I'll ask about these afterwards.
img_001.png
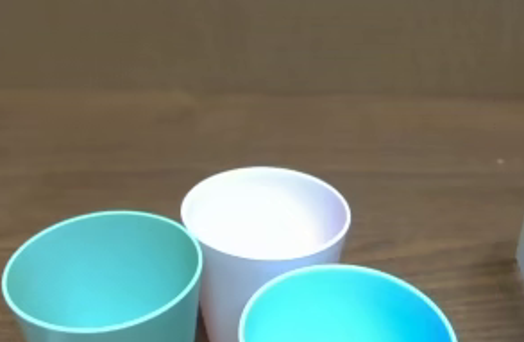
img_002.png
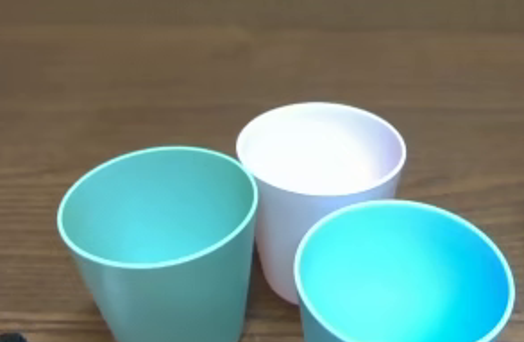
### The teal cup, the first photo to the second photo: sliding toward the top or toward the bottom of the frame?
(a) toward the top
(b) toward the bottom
a

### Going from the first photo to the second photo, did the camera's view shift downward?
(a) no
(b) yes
b

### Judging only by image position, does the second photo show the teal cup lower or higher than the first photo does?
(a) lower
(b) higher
b

